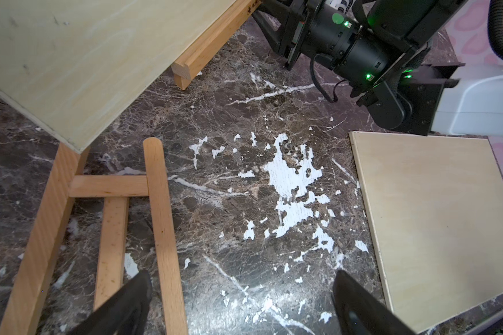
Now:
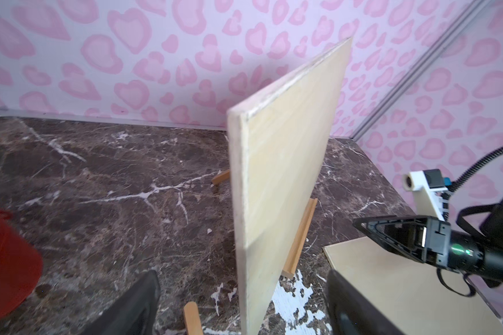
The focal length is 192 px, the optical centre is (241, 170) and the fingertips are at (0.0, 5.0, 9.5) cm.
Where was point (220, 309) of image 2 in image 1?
[199, 163]
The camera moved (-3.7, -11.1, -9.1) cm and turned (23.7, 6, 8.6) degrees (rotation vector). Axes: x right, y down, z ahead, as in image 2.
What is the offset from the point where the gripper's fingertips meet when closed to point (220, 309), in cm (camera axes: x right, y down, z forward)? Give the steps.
In image 1: (199, 163)
Lens distortion: small, but non-square pixels can throw off triangulation
Estimated depth ≈ 30.7 cm
Right of the camera ≈ -3.3 cm
Down from the camera ≈ 20.8 cm
Offset = (right, down, depth) − fingertips = (-3.3, 20.8, 30.7) − (0.0, 5.0, 9.5) = (-3.3, 15.8, 21.2) cm
Would the fingertips close on that exact spot? no
